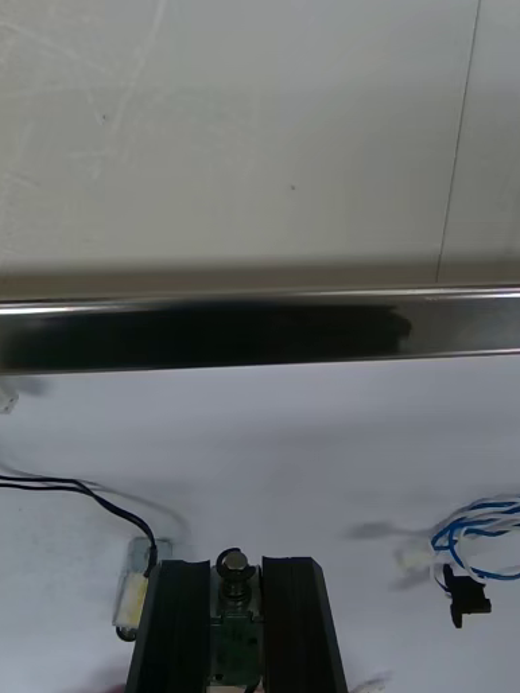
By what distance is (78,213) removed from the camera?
0.098 metres

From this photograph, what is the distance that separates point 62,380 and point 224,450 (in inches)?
1.56

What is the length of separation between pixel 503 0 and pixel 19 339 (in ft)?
0.323

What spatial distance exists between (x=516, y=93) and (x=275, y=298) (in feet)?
0.204

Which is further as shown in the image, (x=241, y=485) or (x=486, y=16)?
(x=241, y=485)

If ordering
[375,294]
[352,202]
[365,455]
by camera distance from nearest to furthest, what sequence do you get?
[375,294] < [352,202] < [365,455]

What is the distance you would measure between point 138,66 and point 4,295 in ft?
0.167

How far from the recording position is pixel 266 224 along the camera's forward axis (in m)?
0.103

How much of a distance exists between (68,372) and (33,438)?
0.044 meters

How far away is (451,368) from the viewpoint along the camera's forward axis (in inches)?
4.74

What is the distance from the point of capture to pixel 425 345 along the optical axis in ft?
0.281

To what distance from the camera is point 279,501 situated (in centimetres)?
13.2

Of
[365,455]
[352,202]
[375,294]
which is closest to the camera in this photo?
[375,294]

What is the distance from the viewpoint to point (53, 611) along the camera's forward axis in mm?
141

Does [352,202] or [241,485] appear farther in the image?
[241,485]

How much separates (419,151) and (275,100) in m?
0.029

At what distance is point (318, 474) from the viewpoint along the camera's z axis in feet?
0.427

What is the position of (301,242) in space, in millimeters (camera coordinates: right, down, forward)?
(8, -21, 105)

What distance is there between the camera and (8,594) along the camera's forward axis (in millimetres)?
136

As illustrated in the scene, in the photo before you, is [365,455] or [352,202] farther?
[365,455]

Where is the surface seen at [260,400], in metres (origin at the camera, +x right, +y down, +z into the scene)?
(0.000, 0.012, 0.119)

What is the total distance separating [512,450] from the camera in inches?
5.25

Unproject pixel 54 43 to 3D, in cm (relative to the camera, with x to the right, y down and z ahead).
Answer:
(-3.5, -5.1, 8.6)
